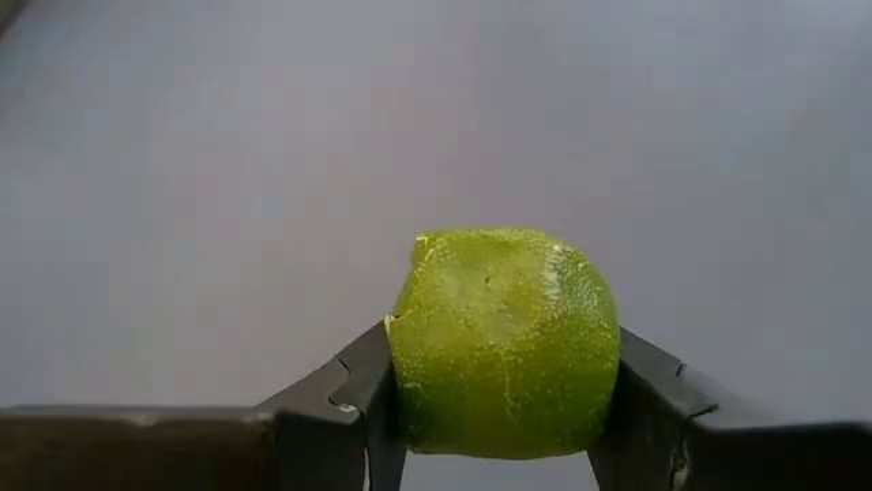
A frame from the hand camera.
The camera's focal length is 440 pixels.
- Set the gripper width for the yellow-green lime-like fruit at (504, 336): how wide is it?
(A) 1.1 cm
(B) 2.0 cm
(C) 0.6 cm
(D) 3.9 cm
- D
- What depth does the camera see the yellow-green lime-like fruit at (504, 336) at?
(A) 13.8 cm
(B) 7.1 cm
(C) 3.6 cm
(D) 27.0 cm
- B
